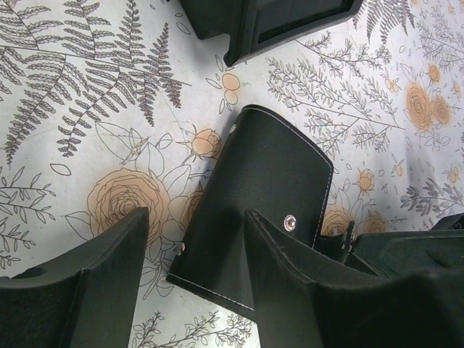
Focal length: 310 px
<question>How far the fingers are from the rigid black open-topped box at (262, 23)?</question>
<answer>10.1 cm</answer>
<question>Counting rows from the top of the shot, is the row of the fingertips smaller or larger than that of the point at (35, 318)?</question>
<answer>smaller</answer>
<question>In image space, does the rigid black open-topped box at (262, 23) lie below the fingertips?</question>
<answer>no</answer>
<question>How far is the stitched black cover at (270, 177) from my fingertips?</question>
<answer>4.7 cm</answer>
